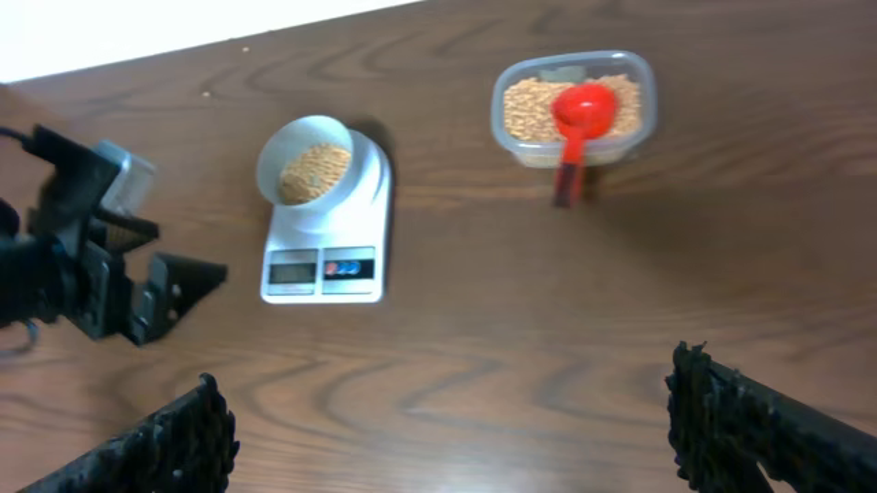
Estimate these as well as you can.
### how much the gripper must go left-right, up-down and front-back for touching the scoop in cm? Number only. Positive means right and down and forward.
(15.4, -1.3, 41.0)

